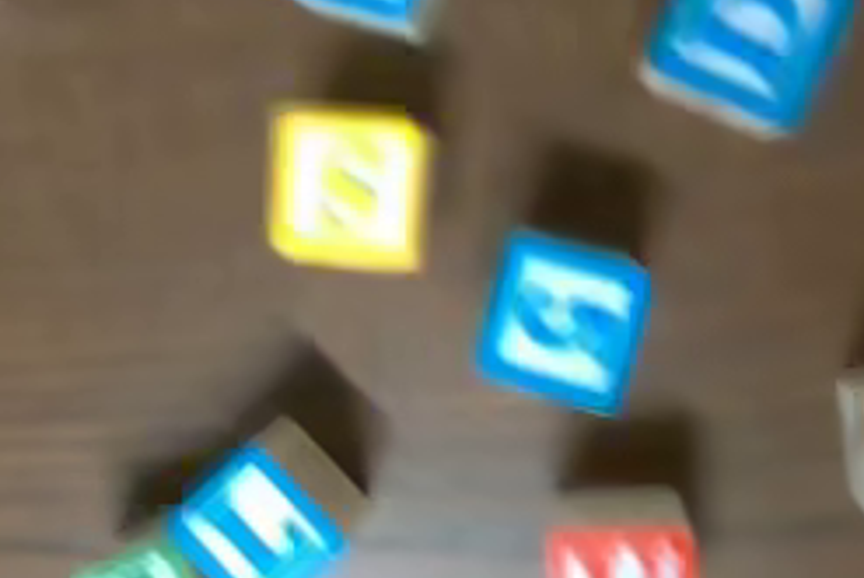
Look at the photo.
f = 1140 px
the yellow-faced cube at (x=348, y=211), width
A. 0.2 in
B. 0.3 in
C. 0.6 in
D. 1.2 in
D.
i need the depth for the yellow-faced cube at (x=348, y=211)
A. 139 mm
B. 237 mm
B.
